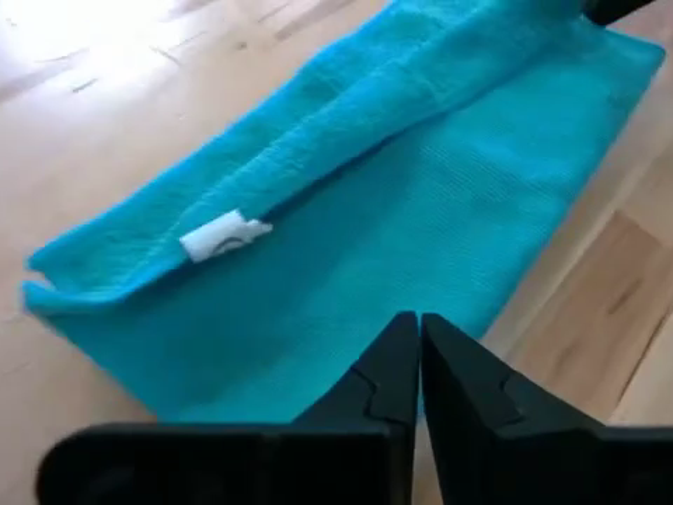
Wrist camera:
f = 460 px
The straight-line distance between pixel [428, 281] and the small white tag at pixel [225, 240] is 7.7 cm.
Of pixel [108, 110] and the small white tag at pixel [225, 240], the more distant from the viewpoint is pixel [108, 110].
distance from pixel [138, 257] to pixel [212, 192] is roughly 3.5 cm
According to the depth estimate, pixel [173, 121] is 20.9 cm from the camera.
